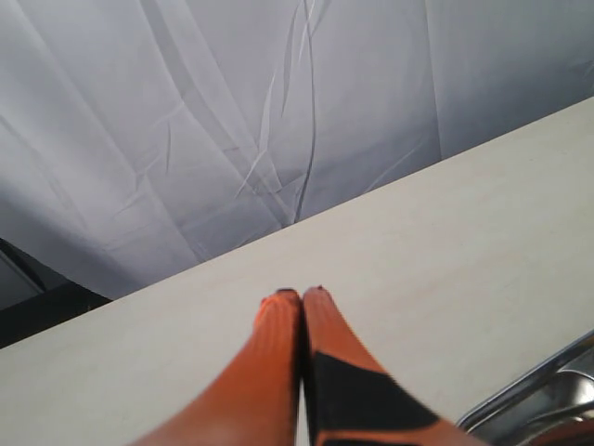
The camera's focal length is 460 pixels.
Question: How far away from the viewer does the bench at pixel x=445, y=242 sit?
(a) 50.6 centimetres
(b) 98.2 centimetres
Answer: a

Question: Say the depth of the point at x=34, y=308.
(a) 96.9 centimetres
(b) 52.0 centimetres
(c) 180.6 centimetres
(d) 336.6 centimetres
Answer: a

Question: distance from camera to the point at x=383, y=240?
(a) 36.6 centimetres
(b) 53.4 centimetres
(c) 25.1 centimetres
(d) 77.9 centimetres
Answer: b

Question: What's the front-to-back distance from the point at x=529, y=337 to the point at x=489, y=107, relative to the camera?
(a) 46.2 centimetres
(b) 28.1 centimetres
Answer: b

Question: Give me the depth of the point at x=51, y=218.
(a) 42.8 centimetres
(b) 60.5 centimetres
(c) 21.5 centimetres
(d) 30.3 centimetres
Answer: b

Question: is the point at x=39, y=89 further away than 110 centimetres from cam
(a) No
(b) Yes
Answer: a

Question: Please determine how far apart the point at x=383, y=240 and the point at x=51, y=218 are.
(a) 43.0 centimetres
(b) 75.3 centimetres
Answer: a

